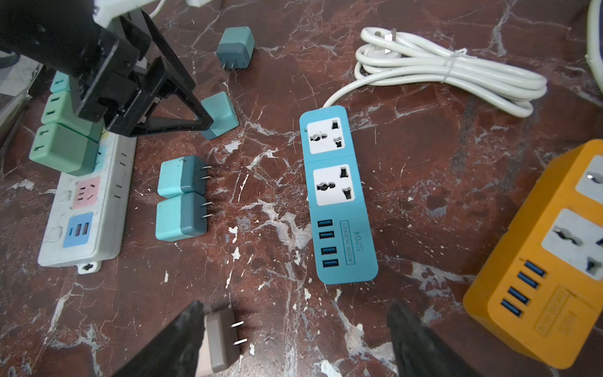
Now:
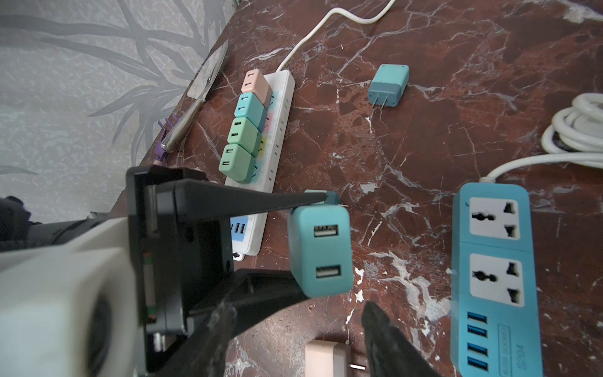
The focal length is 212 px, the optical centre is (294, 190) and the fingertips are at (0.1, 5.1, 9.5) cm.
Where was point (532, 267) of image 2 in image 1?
[356, 167]
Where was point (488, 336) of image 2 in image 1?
[335, 235]
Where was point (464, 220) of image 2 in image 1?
[305, 144]
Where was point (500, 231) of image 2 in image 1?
[331, 145]
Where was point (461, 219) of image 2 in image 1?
[303, 144]
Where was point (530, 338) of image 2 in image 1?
[362, 223]
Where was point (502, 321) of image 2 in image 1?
[342, 218]
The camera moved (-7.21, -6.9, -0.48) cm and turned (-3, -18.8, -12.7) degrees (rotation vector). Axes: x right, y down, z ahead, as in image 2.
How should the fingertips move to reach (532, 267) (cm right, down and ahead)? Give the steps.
Same point in image 1: (356, 167)
Lens distortion: small
Corrected for the turn = (356, 167) rotated by (3, 18.8, 12.7) degrees = (449, 176)
Parallax in y = 176 - 267 = -91 px
Pixels from centre = 176 - 190 = -14 px
Depth = (focal length * move down - pixels from centre * move ahead) / parallax = (212 * (-6.9) - (-14) * (-0.48)) / (-91) = (-1462.8 - 6.72) / (-91) = -1469.52 / (-91) = 16.1 cm
Right of the camera ~ 18.2 cm
Down from the camera ~ 5.5 cm
From the fingertips = (right, down, depth) - fingertips = (18.2, 5.5, 16.1) - (0.1, 5.1, 9.5) = (18.1, 0.4, 6.6) cm
Would the fingertips close on that exact spot? no
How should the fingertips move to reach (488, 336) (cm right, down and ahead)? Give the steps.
Same point in image 1: (335, 235)
Lens distortion: small, but non-square pixels can throw off triangulation
Estimated depth ~ 17.0 cm
Right of the camera ~ 15.7 cm
Down from the camera ~ 10.9 cm
From the fingertips = (right, down, depth) - fingertips = (15.7, 10.9, 17.0) - (0.1, 5.1, 9.5) = (15.6, 5.8, 7.5) cm
Would the fingertips close on that exact spot? no
